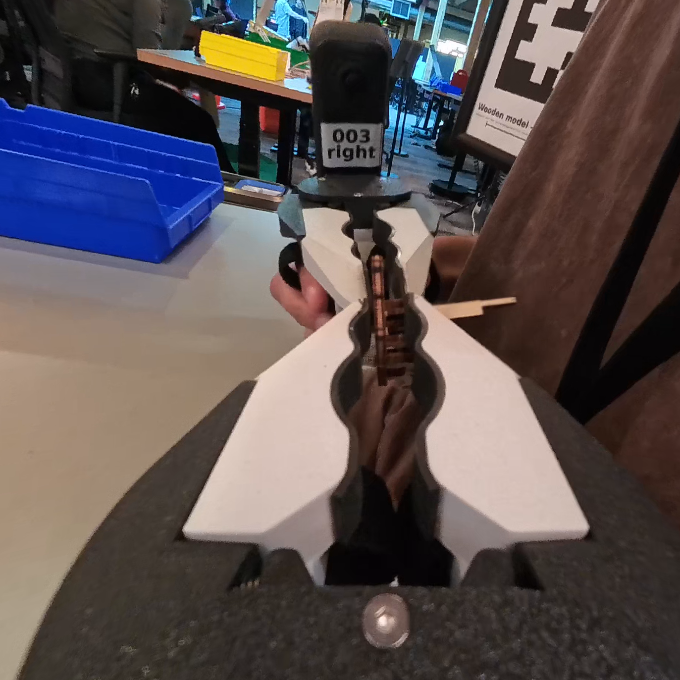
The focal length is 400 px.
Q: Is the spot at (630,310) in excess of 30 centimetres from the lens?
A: No
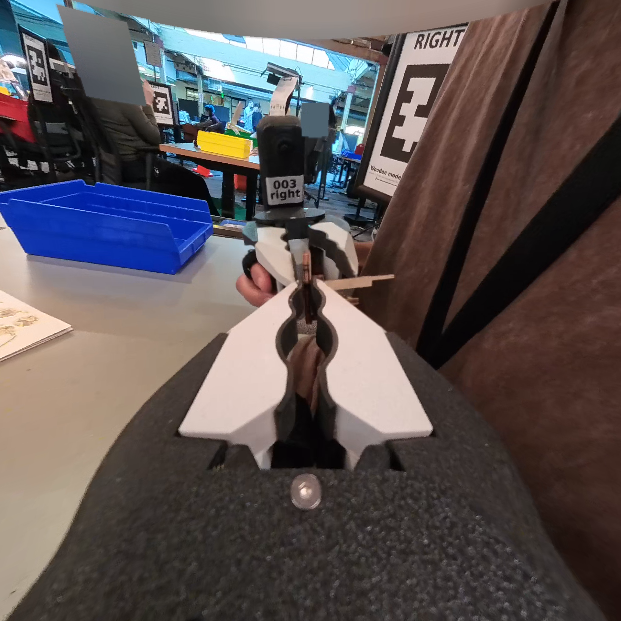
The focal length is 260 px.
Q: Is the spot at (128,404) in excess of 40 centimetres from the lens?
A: No
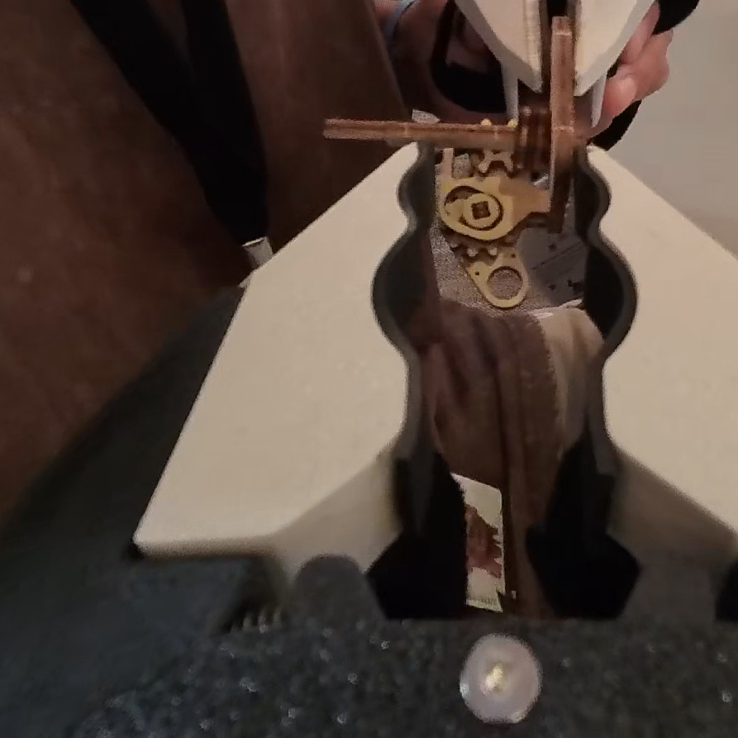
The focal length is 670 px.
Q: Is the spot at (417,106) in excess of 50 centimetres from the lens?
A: No
